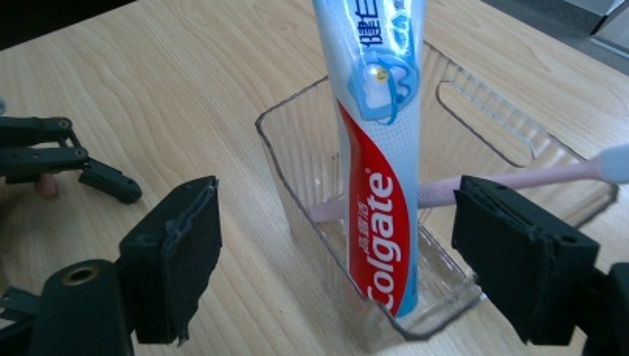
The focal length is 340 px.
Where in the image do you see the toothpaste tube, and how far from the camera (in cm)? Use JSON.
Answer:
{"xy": [379, 170], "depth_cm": 13.9}

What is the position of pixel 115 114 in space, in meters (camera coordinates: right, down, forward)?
(-0.182, -0.058, 0.305)

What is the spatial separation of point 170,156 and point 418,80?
0.702 ft

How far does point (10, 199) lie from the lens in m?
0.258

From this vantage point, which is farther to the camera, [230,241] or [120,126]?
[120,126]

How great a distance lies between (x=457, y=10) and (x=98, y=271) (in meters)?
0.419

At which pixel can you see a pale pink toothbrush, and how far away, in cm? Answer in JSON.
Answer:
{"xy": [522, 178], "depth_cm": 13.4}

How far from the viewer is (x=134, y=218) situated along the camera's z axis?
0.807 ft

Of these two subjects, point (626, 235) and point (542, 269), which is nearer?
point (542, 269)

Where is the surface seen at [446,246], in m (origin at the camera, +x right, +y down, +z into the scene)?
(0.087, 0.045, 0.225)

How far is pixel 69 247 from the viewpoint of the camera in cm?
23.5

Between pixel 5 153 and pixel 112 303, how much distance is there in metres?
0.208

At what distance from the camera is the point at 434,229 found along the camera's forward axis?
0.228 m

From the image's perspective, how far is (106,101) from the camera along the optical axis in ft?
1.029

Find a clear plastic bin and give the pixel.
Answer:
[291,170]

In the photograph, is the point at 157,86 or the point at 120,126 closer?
the point at 120,126

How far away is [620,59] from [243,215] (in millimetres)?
1533

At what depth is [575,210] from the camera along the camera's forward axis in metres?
0.123

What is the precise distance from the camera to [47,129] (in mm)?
213

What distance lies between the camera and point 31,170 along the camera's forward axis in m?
0.208
